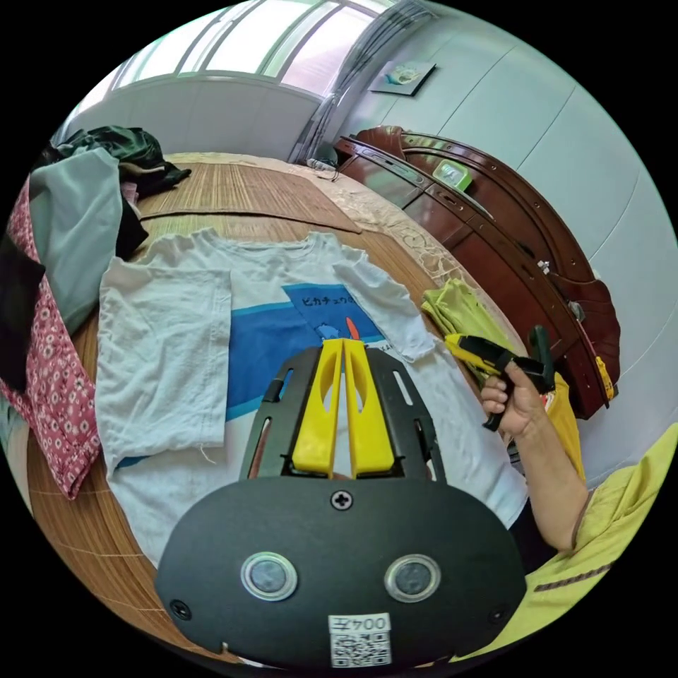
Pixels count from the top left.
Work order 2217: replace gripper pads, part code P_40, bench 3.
Work out how far the white t-shirt at [297, 311] is from the camera's viewpoint. Answer: 34.3 centimeters.
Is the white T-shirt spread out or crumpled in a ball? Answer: Spread out
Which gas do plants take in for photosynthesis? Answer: Carbon dioxide
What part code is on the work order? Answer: The part code is P_40.
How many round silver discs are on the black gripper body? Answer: Two
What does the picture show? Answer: A black gripper with yellow fingers is held over a bed where a white T-shirt with a blue print is laid out, with other clothes around it and a person's hand holding a yellow and black tool on the right.
How far does the camera sit from point [323, 169]? Answer: About 114.8 centimeters.
